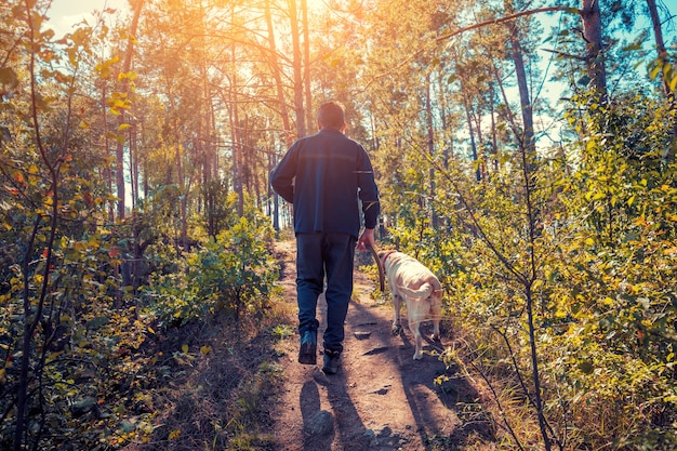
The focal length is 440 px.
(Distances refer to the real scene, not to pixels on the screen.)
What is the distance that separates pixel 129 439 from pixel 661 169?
392cm

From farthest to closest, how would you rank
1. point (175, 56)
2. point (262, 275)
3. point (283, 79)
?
point (283, 79)
point (175, 56)
point (262, 275)

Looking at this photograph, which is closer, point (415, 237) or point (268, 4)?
point (415, 237)

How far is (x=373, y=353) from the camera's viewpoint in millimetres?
4516

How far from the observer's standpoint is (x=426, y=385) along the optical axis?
3.55 m

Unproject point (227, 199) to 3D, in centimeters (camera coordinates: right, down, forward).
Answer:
(-311, -73, 1221)

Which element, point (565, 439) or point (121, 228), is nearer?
point (565, 439)

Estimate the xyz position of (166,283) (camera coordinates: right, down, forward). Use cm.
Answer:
(-233, 79, 588)

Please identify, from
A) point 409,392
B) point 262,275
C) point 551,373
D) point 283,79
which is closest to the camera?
point 551,373

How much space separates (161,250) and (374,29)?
172 inches

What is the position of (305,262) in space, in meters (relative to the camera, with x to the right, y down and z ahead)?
(-0.29, 0.32, 3.82)

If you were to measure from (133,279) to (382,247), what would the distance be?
22.7ft

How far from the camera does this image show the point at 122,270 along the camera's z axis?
10.2 meters

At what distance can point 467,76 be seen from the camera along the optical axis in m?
2.13

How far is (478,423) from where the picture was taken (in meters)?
2.90

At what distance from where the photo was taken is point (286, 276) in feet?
39.4

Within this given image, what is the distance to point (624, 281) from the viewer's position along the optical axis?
207cm

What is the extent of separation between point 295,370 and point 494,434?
6.39 feet

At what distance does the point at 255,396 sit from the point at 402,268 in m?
2.20

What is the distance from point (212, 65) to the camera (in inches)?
469

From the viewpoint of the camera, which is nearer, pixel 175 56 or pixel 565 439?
pixel 565 439

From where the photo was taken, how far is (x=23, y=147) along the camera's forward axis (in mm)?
3490

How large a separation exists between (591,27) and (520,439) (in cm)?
456
